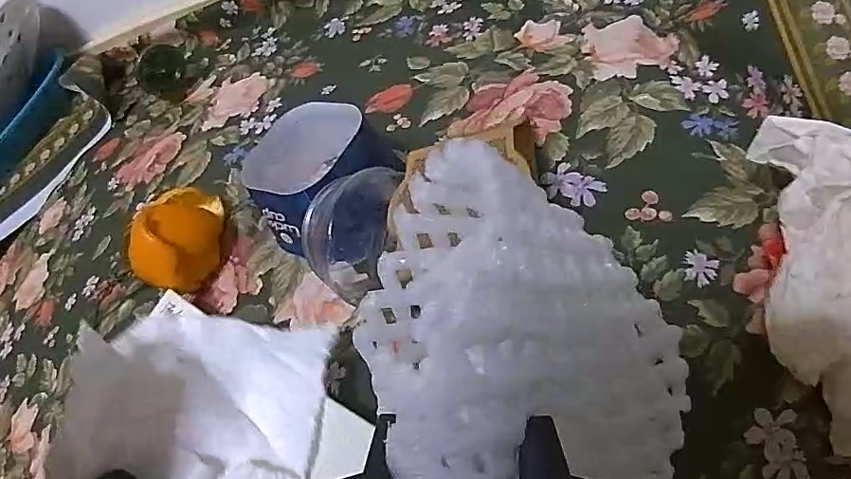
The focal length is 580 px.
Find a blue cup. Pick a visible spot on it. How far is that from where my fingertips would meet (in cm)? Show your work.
Where the fingertips would meet: at (461, 451), depth ~ 12.9 cm
Blue cup: at (323, 141), depth ~ 23.1 cm
Ahead = object depth - fingertip depth = 23.1 - 12.9 = 10.2 cm
Right of the fingertips ~ -5.6 cm
Down from the fingertips ~ -9.8 cm
Total distance = sqrt(ahead**2 + right**2 + down**2) = sqrt(10.2**2 + (-5.6)**2 + (-9.8)**2) = 15.2 cm
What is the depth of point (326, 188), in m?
0.22
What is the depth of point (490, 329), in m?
0.11
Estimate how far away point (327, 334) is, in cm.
22.7
